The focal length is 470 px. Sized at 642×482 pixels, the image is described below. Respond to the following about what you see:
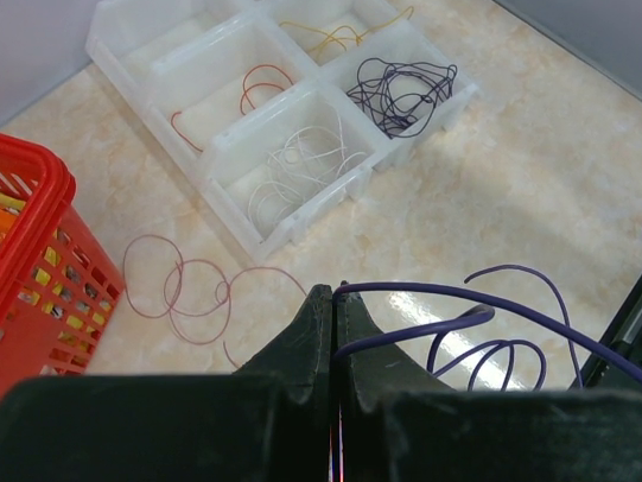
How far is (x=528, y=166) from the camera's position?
58.9cm

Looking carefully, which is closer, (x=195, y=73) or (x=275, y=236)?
(x=275, y=236)

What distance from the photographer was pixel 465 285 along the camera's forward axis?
533 mm

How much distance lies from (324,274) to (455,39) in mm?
397

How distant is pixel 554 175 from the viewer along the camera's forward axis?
587 mm

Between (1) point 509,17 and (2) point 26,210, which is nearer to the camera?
(2) point 26,210

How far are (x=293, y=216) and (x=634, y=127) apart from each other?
1.635 ft

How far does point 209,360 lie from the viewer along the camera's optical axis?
1.620ft

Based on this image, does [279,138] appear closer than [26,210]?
No

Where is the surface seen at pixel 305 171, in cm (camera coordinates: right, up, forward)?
(-1.9, 8.4, 56.5)

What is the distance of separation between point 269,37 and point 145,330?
1.185 ft

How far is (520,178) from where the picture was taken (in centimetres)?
58.2

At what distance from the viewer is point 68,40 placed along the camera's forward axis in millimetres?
588

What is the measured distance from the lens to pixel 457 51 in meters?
0.647

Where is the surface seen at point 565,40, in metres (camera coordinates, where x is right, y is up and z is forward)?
(0.380, 0.311, 0.701)

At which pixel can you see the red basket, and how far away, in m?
(61, 260), 0.351 m

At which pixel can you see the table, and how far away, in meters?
[517,177], 0.583 meters

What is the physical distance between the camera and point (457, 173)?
58.1 cm

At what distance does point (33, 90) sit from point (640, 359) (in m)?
0.795
